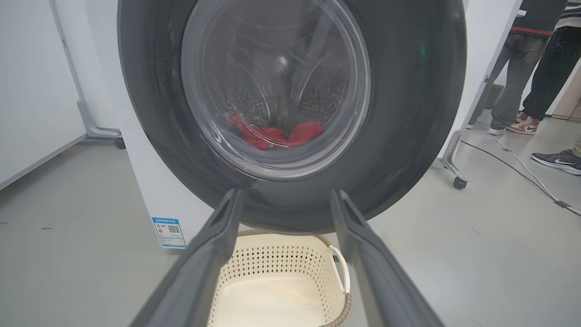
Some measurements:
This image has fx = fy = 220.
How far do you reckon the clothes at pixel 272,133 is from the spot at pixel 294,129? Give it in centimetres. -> 4.8
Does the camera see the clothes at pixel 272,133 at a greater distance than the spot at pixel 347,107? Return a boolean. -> true
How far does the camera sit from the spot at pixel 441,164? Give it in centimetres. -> 121.3
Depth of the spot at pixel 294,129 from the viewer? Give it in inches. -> 18.5
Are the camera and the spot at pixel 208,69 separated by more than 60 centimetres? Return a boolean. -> false
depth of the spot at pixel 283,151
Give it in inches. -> 18.4
